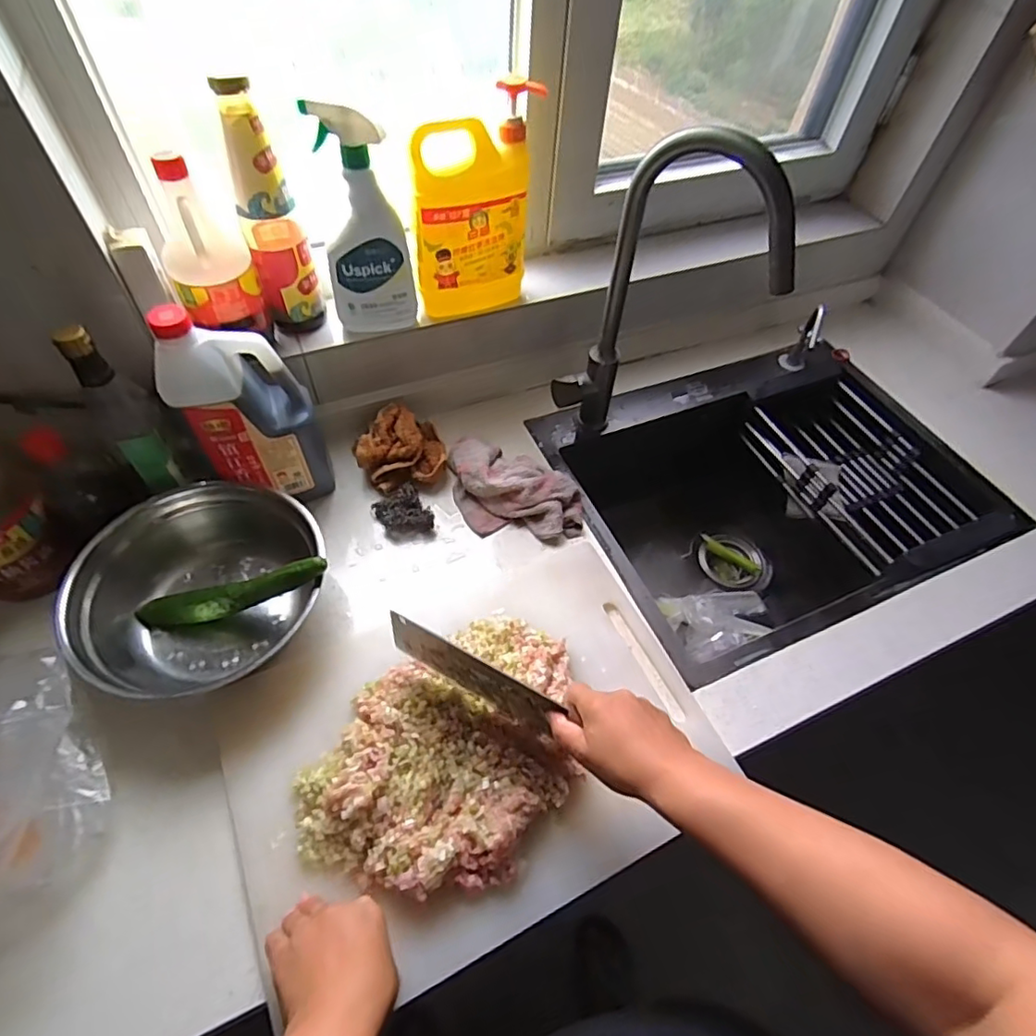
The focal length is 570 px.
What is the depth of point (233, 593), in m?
0.601
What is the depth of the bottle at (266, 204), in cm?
65.0
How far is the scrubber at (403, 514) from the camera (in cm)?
73.8
